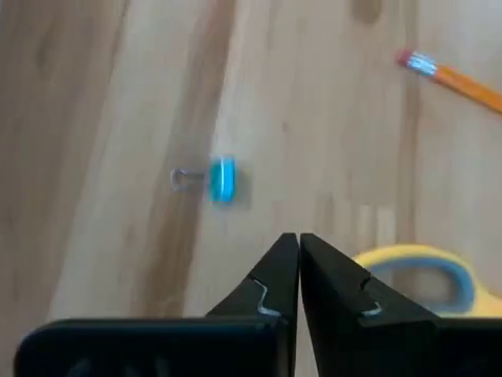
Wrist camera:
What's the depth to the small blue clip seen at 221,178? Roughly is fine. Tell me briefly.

Maybe 0.14 m.

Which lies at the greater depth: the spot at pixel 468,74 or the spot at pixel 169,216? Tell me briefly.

The spot at pixel 468,74 is more distant.

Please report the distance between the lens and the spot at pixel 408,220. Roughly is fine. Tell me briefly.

It's 0.16 m away.

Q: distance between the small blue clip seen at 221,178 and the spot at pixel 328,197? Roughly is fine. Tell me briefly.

About 0.05 m, straight-line.

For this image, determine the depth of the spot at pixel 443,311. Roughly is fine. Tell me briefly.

It's roughly 0.15 m from the lens.

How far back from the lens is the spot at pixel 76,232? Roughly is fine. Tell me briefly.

Close to 0.13 m.

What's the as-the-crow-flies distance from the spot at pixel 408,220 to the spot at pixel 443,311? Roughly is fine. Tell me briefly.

Somewhere around 0.04 m.

